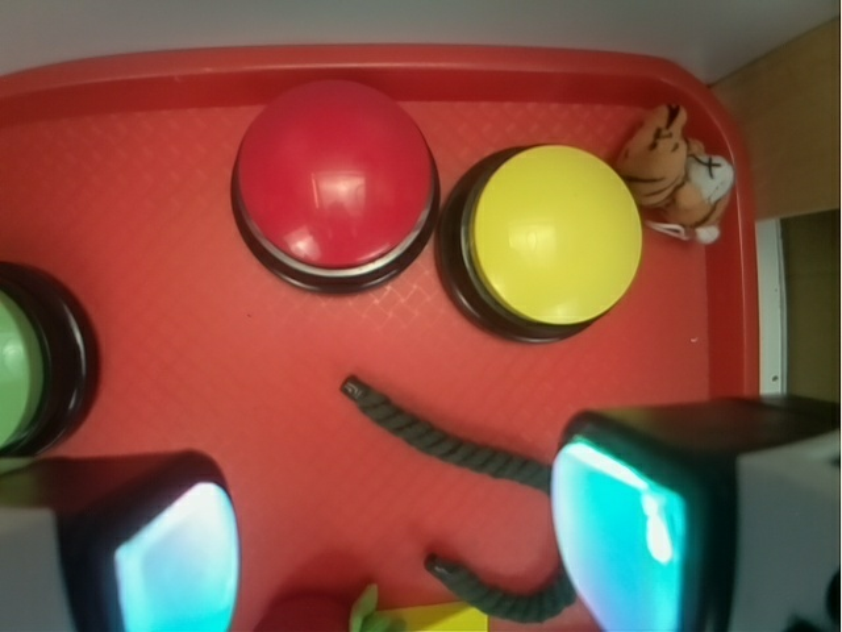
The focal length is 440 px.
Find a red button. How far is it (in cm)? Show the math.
Pixel: (334, 163)
Opposite edges: (289, 91), (378, 259)
Apparent size = √((378 - 289)² + (259 - 91)²) = 190 px
Actual size ≈ 6.9 cm
Distance from the camera = focal length × actual size / apparent size = 440 × 6.9 / 190 = 16.0 cm
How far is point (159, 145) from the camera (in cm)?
18.4
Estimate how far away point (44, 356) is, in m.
0.156
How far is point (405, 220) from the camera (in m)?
0.161
